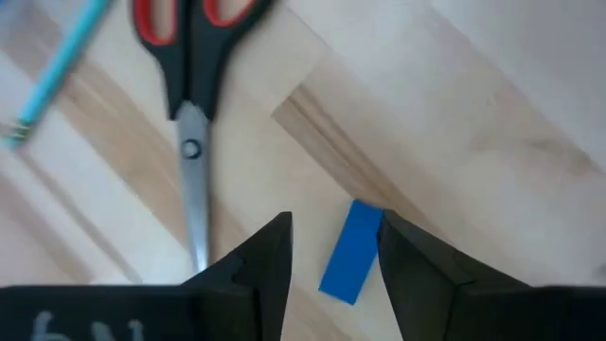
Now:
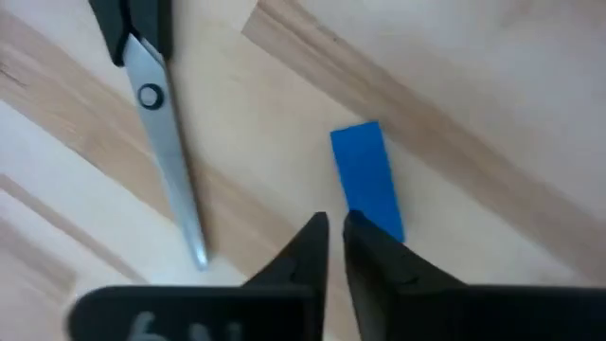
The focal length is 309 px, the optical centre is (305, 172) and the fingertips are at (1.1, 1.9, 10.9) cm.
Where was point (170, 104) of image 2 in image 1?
[205, 157]
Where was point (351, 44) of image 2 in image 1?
[353, 141]
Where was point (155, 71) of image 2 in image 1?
[199, 130]
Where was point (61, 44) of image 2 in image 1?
[128, 90]
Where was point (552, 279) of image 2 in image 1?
out of view
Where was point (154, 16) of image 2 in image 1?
[209, 88]
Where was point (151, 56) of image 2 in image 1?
[199, 118]
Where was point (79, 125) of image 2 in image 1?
[126, 154]
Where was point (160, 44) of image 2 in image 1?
[208, 112]
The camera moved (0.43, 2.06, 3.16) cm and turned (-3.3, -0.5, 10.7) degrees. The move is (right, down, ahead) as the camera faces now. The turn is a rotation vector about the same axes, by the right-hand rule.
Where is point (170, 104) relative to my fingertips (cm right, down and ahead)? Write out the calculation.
Match in image 1: (205, 157)
Lens distortion: small
Corrected for the turn = (205, 157) rotated by (3.3, 0.5, -10.7) degrees = (205, 158)
Parallax in y = 158 - 104 = 54 px
Pixels from centre = 158 - 172 = -14 px
Depth = (focal length * move down - pixels from centre * move ahead) / parallax = (309 * 2.06 - (-14) * 3.16) / 54 = (636.54 - (-44.24)) / 54 = 680.78 / 54 = 12.6 cm
Right of the camera = (x - centre x) * depth / focal length = (170 - 305) * 12.6 / 309 = -5.5 cm
Down from the camera = (y - centre y) * depth / focal length = (104 - 172) * 12.6 / 309 = -2.8 cm
Offset = (right, down, depth) - fingertips = (-5.5, -2.8, 12.6) - (1.1, 1.9, 10.9) = (-6.6, -4.7, 1.7) cm
Would closing now pinch that exact spot? no
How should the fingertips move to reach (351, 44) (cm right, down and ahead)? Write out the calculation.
Match in image 1: (353, 141)
Lens distortion: small
Corrected for the turn = (353, 141) rotated by (3.3, 0.5, -10.7) degrees = (348, 114)
Parallax in y = 114 - 44 = 70 px
Pixels from centre = 114 - 172 = -58 px
Depth = (focal length * move down - pixels from centre * move ahead) / parallax = (309 * 2.06 - (-58) * 3.16) / 70 = (636.54 - (-183.28)) / 70 = 819.82 / 70 = 11.7 cm
Right of the camera = (x - centre x) * depth / focal length = (351 - 305) * 11.7 / 309 = 1.7 cm
Down from the camera = (y - centre y) * depth / focal length = (44 - 172) * 11.7 / 309 = -4.8 cm
Offset = (right, down, depth) - fingertips = (1.7, -4.8, 11.7) - (1.1, 1.9, 10.9) = (0.6, -6.7, 0.8) cm
Would closing now pinch that exact spot? no
